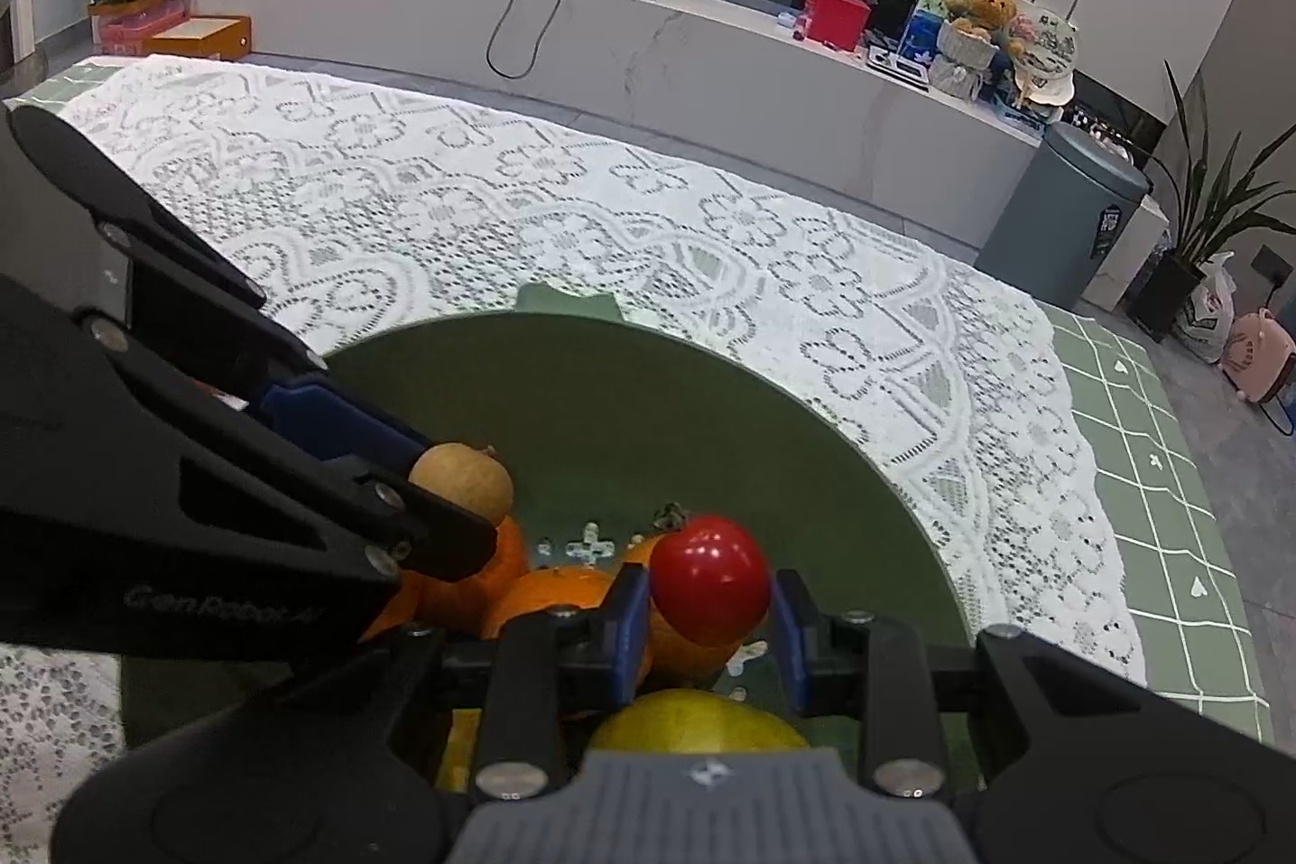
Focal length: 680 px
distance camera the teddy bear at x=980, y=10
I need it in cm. 125.4
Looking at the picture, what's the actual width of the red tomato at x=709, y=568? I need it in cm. 2.7
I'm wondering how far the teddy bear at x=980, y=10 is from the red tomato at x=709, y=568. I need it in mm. 1608
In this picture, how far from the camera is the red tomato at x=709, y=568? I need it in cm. 14.6
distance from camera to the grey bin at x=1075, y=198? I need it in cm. 112.5
